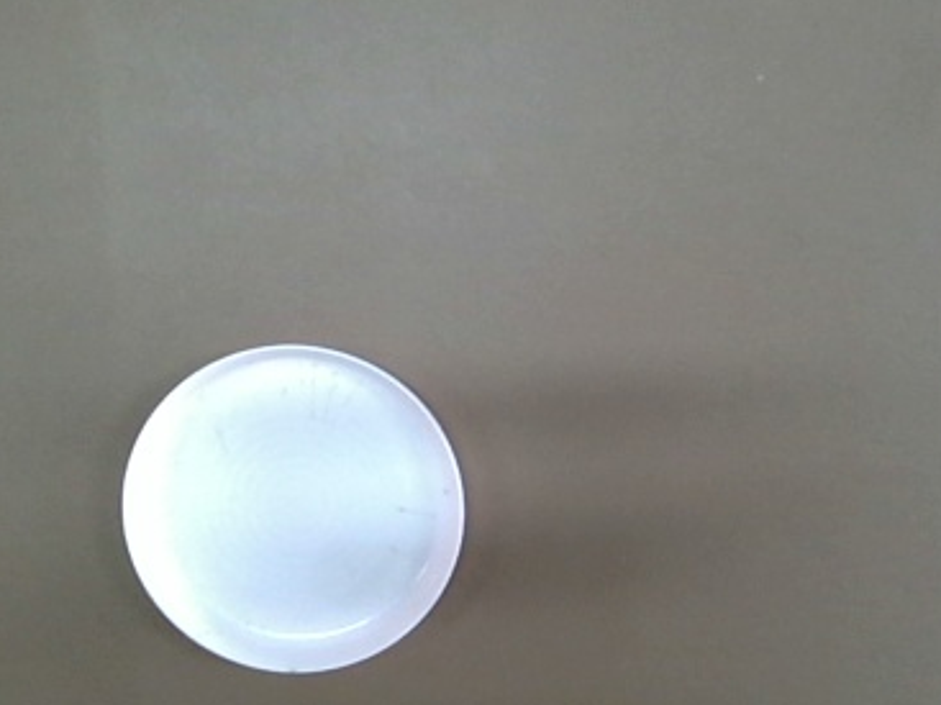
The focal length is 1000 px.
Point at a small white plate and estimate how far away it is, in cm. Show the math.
Pixel: (291, 485)
Opposite edges: (124, 508), (462, 508)
Apparent size = 462 - 124 = 338 px
Physical size ≈ 18.5 cm
Depth = focal length * physical size / apparent size = 1000 * 18.5 / 338 = 54.7 cm
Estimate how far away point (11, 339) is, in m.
0.535
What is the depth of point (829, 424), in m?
0.563
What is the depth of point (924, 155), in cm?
53.7
